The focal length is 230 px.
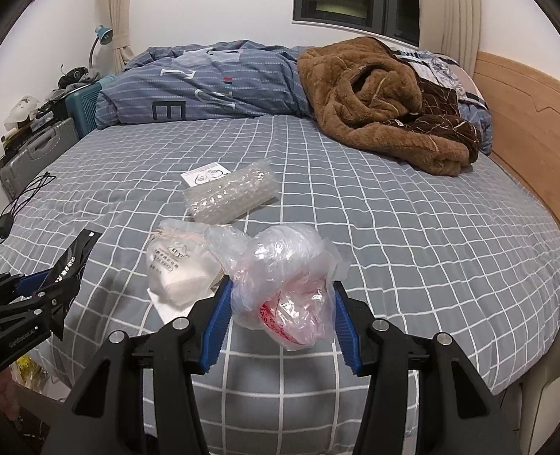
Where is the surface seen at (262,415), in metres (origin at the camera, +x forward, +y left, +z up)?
(0.141, 0.015, -0.160)

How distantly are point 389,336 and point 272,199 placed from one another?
1.016 feet

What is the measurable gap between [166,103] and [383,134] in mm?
772

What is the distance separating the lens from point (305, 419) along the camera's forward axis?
5.54 inches

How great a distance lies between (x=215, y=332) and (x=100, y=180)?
54.0 cm

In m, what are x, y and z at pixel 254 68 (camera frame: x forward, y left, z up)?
(0.668, 0.096, 0.579)

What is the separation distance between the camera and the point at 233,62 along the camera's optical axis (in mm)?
675

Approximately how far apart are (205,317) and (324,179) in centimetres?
38.3

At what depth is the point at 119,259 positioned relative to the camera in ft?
0.839

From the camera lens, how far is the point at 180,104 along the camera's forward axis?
69.9 centimetres

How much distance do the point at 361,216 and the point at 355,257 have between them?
89 mm

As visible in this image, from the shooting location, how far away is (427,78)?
65.5 centimetres

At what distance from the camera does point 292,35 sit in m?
0.839

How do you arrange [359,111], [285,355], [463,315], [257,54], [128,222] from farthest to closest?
1. [257,54]
2. [359,111]
3. [128,222]
4. [463,315]
5. [285,355]

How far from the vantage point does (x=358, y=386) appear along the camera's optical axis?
0.523 feet

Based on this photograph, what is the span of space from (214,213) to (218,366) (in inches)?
7.47

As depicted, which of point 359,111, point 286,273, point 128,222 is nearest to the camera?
point 286,273

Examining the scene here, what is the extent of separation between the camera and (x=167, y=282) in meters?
0.195

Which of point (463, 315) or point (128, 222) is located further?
point (128, 222)

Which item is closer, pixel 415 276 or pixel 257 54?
pixel 415 276

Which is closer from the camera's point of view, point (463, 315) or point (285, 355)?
point (285, 355)

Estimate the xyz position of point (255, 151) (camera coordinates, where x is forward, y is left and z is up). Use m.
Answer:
(0.521, 0.060, 0.184)

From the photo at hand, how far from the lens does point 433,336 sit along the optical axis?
0.192 m
